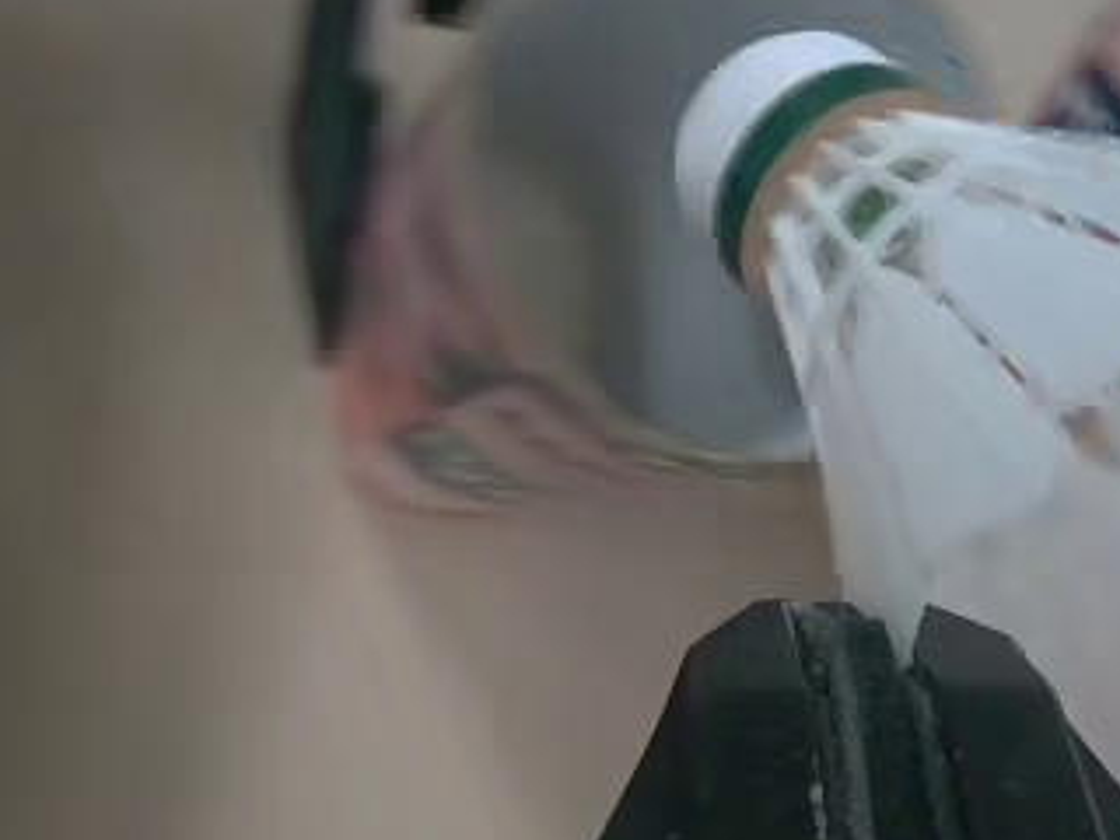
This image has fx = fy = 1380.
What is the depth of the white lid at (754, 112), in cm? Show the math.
Physical span ≈ 2.0 cm
Opposite edges: (677, 182), (838, 36)
Apparent span = sqrt((838 - 677)^2 + (182 - 36)^2) = 217 px
Distance from the camera = focal length * physical span / apparent span = 1380 * 2.0 / 217 = 12.7 cm
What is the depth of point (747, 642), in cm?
7.9
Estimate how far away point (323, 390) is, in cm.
27.9
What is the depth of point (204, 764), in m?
0.22
